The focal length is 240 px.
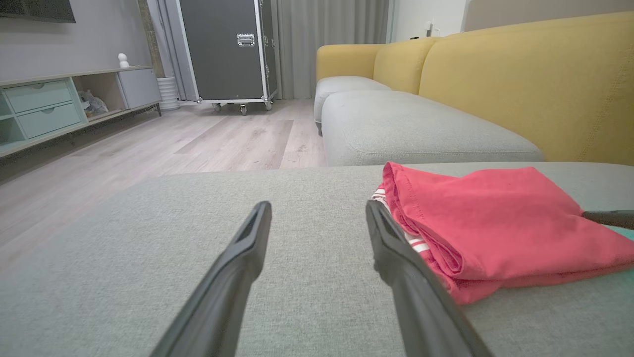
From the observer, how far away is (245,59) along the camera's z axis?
2.253 metres

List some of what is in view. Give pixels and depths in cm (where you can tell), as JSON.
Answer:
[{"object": "low cabinet", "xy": [44, 106]}, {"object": "black wheeled case", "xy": [228, 50], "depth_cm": 221.3}, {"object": "garment", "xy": [495, 223], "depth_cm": 22.1}]

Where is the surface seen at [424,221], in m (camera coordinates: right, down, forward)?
(0.102, 0.031, 0.228)

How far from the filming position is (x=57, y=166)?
1375 millimetres

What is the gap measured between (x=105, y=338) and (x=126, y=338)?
17 millimetres

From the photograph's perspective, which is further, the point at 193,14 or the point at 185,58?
the point at 185,58

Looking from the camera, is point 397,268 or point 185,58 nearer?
point 397,268

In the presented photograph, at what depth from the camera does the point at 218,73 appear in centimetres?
230.2

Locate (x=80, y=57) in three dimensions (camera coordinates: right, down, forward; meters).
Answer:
(-1.970, -1.097, 1.910)

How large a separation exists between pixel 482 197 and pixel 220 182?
35.1cm

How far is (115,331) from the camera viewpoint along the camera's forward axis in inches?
6.62

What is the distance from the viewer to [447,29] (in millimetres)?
1704

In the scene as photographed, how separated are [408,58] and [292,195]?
1692mm

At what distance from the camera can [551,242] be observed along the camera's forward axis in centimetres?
20.3

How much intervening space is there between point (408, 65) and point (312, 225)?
67.40 inches

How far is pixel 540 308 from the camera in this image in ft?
0.572

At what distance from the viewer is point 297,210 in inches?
11.46
